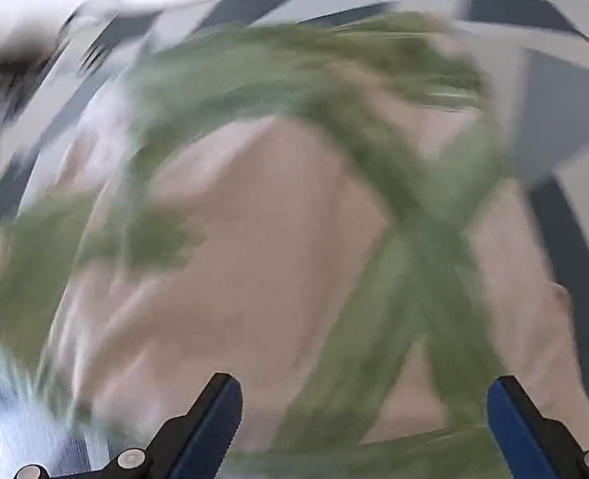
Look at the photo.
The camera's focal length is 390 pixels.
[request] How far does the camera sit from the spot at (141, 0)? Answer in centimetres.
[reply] 42.4 cm
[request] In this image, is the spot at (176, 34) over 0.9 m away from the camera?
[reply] no
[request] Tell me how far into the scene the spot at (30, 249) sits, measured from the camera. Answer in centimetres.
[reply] 22.1 cm
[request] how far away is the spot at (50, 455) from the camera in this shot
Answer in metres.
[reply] 0.181 m
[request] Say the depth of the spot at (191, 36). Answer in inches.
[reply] 13.9 in
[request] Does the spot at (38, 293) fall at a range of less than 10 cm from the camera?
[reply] no
